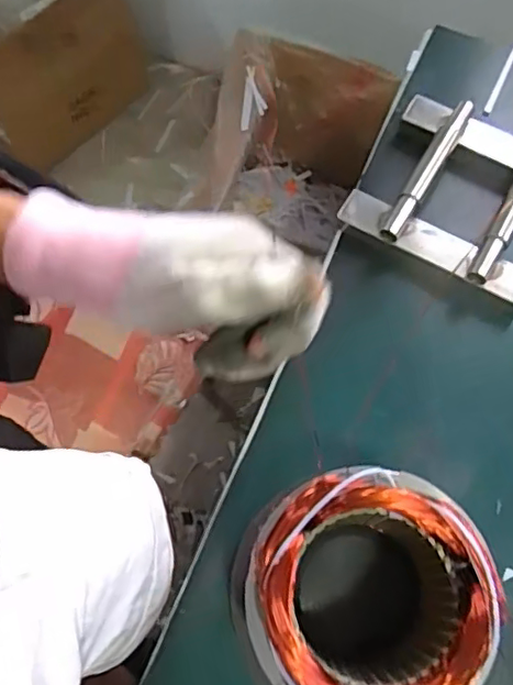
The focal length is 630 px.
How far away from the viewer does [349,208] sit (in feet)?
2.033

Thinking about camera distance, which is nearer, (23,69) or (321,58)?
(321,58)

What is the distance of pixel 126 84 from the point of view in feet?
4.842

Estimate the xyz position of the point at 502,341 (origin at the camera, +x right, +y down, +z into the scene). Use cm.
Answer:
(23.5, -0.1, 59.2)

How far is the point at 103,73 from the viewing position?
1403 millimetres

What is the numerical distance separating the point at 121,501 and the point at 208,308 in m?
0.363

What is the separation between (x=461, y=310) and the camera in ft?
1.992

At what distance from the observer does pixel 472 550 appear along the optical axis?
1.253 feet

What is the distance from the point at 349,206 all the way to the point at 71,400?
0.415m

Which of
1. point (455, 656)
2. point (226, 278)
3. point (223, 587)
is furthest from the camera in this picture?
point (223, 587)

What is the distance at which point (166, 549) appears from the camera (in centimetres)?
60.7

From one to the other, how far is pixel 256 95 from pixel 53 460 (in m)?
0.821

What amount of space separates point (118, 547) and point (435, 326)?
356mm

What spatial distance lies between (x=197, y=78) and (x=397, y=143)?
3.321ft

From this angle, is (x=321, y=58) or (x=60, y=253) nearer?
(x=60, y=253)

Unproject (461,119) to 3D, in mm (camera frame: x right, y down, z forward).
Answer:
(210, -228, 636)

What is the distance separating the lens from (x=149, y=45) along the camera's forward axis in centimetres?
147.8

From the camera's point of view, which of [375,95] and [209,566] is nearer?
[209,566]

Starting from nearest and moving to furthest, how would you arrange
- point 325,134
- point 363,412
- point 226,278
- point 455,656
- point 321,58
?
point 226,278, point 455,656, point 363,412, point 321,58, point 325,134

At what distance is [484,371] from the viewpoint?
0.587 metres

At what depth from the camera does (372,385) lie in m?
0.594

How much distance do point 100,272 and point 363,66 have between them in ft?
3.210

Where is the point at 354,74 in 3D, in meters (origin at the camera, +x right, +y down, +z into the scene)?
(0.172, -0.472, 1.102)
